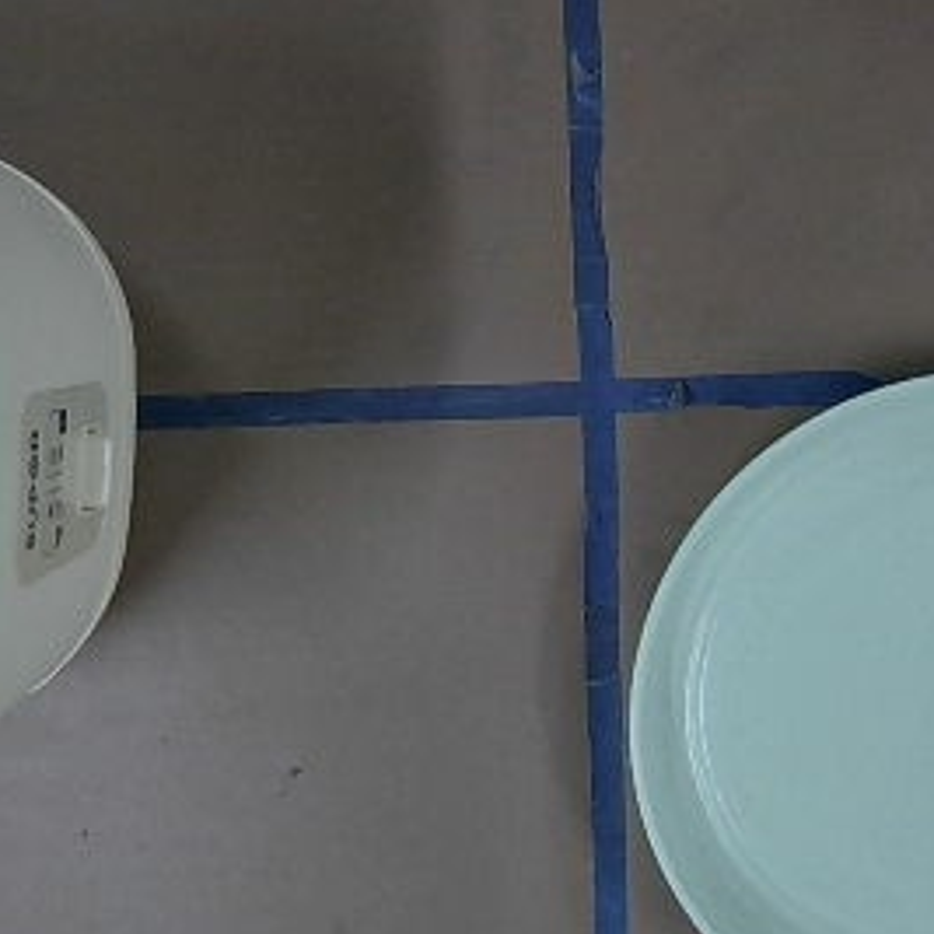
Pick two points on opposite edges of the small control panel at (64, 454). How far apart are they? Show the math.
True size ≈ 4.3 cm
Edge pixels: (64, 390), (64, 564)
Size in pixels = 564 - 390 = 174 px
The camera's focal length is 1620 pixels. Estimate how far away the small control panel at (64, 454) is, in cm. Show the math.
Distance from the camera = focal length * true size / size in pixels = 1620 * 4.3 / 174 = 40.0 cm
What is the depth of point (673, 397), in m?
0.475
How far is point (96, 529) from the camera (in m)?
0.421
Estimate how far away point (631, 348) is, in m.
0.474
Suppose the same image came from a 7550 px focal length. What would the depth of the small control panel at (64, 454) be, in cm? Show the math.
Distance from the camera = focal length * true size / size in pixels = 7550 * 4.3 / 174 = 186.6 cm
